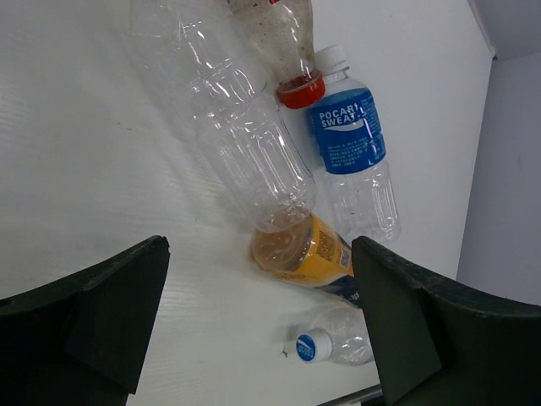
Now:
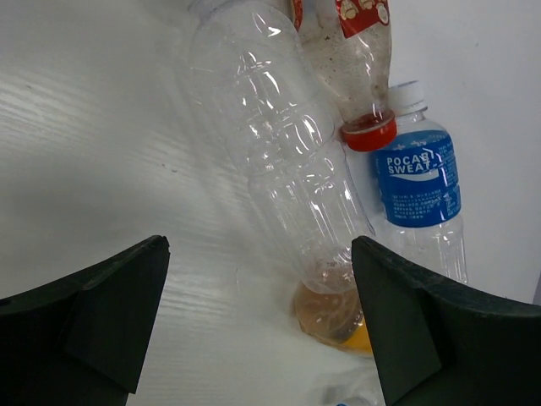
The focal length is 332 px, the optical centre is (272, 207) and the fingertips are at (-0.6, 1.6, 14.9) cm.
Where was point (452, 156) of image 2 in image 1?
[373, 107]
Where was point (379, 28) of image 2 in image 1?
out of view
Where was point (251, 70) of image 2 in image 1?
[187, 32]
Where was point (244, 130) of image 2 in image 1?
[188, 90]
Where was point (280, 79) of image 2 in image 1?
[211, 36]
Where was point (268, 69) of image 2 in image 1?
[199, 29]
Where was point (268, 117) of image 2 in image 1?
[207, 76]
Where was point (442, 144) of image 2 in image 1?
[364, 97]
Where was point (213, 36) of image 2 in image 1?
[149, 2]
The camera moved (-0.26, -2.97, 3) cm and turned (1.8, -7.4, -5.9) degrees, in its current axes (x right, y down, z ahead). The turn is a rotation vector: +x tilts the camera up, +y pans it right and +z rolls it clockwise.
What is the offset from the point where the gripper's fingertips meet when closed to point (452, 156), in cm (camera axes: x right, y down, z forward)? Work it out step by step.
In image 1: (373, 107)
Lens distortion: small
With the camera's turn undone = (373, 107) rotated by (-1.8, 7.4, 5.9) degrees = (431, 127)
Shift in y = 127 - 156 = -29 px
Pixels from centre = 127 - 207 = -80 px
Depth = (focal length * move down - pixels from centre * move ahead) / shift = (332 * (-2.97) - (-80) * 3) / (-29) = (-986.04 - (-240)) / (-29) = -746.04 / (-29) = 25.7 cm
Right of the camera ~ 14.1 cm
Down from the camera ~ -4.1 cm
Offset = (right, down, depth) - fingertips = (14.1, -4.1, 25.7) - (-0.6, 1.6, 14.9) = (14.7, -5.7, 10.8) cm
Between the fingers? no
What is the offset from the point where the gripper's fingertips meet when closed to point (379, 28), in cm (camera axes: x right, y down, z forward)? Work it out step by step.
In image 1: out of view, so can't triangulate
Depth by eye ~ 21.1 cm
Right of the camera ~ 6.9 cm
Down from the camera ~ -11.5 cm
Offset = (right, down, depth) - fingertips = (6.9, -11.5, 21.1) - (-0.6, 1.6, 14.9) = (7.5, -13.1, 6.2) cm
Between the fingers? no
